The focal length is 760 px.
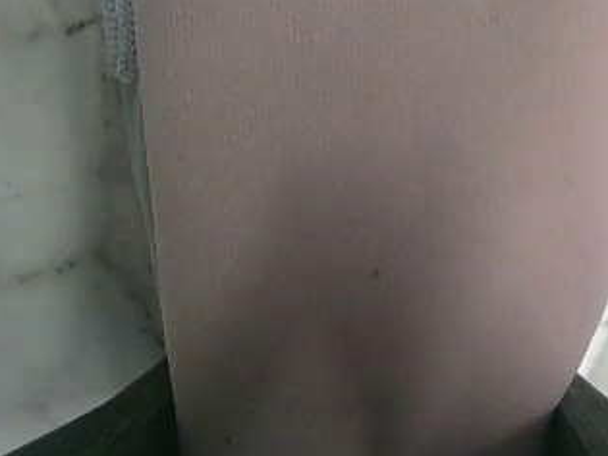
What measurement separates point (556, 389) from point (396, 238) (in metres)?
0.035

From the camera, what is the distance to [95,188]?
0.424ft

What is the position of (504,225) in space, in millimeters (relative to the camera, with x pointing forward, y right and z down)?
(97, 26, 0)

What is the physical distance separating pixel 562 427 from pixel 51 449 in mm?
69

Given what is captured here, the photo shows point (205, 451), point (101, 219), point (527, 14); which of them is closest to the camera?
point (527, 14)

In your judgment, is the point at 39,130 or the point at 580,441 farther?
the point at 39,130

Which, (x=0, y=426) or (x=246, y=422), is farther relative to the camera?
(x=0, y=426)

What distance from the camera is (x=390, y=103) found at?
0.093 m

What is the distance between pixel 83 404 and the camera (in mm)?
147

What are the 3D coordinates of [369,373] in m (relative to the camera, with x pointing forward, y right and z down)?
(0.103, 0.009, 0.020)

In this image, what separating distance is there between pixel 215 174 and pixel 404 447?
0.046m

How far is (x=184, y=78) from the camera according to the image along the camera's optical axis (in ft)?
0.305

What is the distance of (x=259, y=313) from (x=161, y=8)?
4.0 cm

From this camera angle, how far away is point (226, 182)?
0.320 ft

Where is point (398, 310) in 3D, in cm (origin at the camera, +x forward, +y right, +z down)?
(10.1, 1.3, 1.1)

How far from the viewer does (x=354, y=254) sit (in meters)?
0.099

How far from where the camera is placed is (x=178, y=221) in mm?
100

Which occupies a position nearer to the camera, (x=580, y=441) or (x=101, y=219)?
(x=580, y=441)

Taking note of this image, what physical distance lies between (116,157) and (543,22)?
7.2 cm

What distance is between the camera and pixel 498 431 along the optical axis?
10.7 centimetres

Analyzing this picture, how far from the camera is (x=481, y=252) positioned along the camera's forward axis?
0.098m

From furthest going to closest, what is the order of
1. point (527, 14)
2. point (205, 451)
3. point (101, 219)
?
1. point (101, 219)
2. point (205, 451)
3. point (527, 14)

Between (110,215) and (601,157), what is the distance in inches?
3.14
